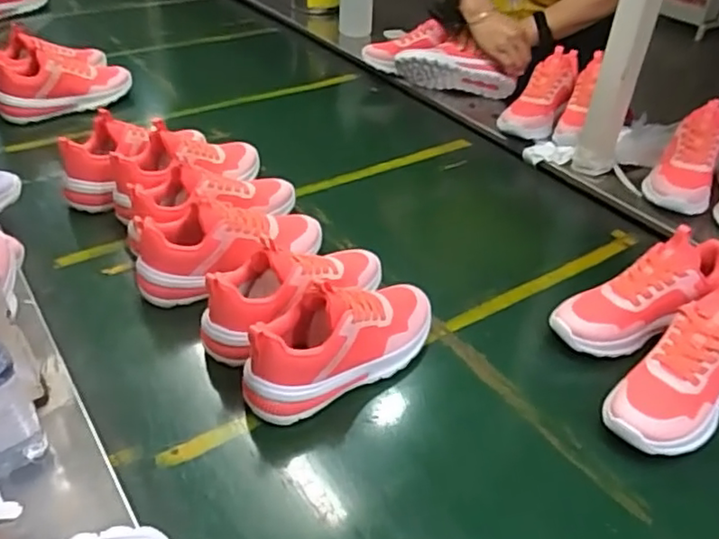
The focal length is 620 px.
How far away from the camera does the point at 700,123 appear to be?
897 mm

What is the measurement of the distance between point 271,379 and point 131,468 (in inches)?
5.84

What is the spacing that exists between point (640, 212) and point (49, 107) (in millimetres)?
985

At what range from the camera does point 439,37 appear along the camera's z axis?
1.175m

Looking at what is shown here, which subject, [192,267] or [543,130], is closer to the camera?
[192,267]

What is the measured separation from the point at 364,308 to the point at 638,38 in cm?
57.6

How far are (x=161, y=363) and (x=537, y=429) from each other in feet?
1.336

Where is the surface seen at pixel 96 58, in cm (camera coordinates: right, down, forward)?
(-50.1, -40.2, 118.4)

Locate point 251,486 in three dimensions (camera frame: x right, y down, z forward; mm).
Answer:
(-99, 199, 571)

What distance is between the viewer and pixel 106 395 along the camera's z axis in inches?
24.94

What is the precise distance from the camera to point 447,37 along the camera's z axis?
1.169 meters

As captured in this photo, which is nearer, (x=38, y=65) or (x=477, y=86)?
(x=38, y=65)

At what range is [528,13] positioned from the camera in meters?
1.180

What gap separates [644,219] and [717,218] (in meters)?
0.094

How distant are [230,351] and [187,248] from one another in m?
0.138

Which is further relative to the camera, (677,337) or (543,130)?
(543,130)

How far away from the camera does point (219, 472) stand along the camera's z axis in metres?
0.577

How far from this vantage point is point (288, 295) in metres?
0.650

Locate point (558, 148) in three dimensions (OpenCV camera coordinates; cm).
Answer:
(32.1, -19.5, 99.5)

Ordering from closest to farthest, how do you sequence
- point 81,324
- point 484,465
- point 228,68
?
1. point 484,465
2. point 81,324
3. point 228,68

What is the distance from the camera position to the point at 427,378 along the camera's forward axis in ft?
2.196

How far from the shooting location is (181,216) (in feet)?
2.478

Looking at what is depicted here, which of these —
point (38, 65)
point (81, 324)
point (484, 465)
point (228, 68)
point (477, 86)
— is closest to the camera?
point (484, 465)
